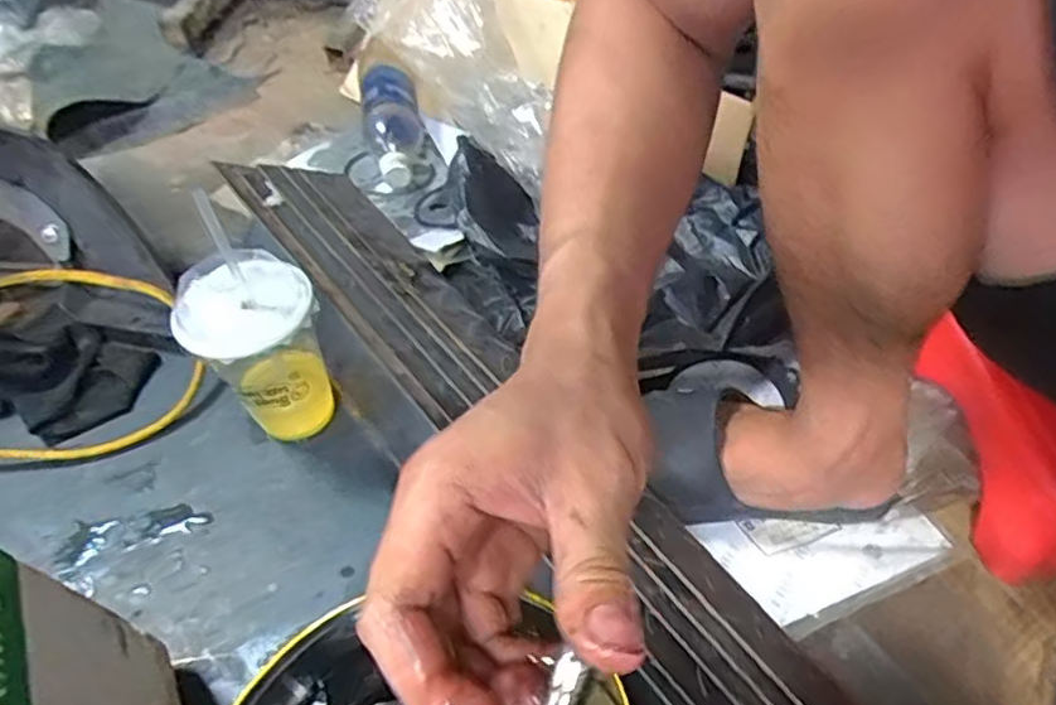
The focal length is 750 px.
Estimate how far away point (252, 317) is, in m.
0.521
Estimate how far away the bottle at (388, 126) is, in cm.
79.5
